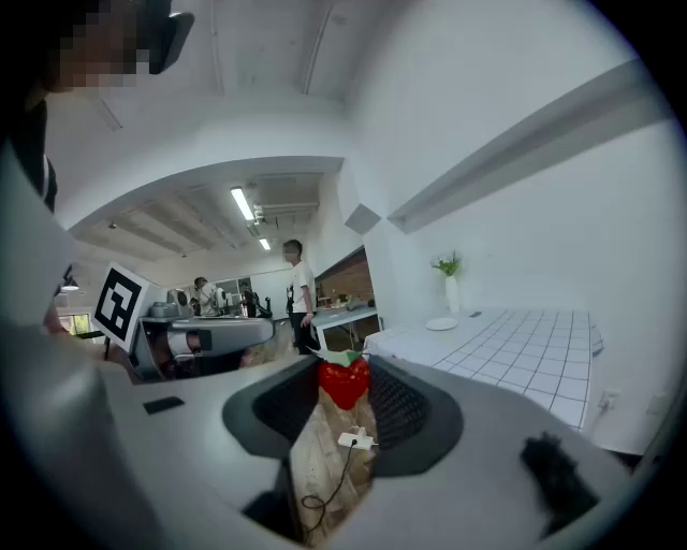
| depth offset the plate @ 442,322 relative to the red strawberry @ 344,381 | 616 millimetres. |
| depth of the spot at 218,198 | 2927 millimetres. |
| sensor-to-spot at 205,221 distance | 3552 millimetres. |
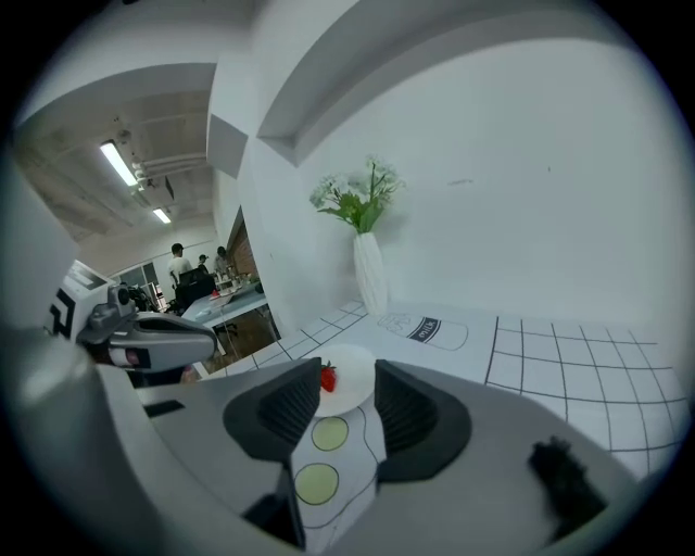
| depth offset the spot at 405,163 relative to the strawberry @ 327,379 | 113 millimetres. |
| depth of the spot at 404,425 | 68 millimetres. |
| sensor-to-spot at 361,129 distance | 375 millimetres. |
